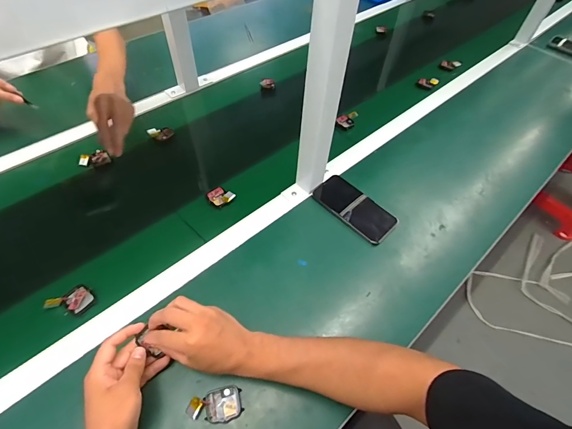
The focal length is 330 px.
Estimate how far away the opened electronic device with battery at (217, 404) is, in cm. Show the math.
Endpoints: (185, 412), (240, 394)
True span: about 7.4 cm
Span in pixels = sqrt((240 - 185)^2 + (412 - 394)^2) = 58 px
Distance = focal length * true span / span in pixels = 330 * 7.4 / 58 = 42.1 cm
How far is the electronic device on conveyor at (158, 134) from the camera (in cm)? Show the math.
Endpoints: (148, 134), (174, 133)
True span: about 5.8 cm
Span in pixels = sqrt((174 - 148)^2 + (134 - 133)^2) = 26 px
Distance = focal length * true span / span in pixels = 330 * 5.8 / 26 = 73.6 cm
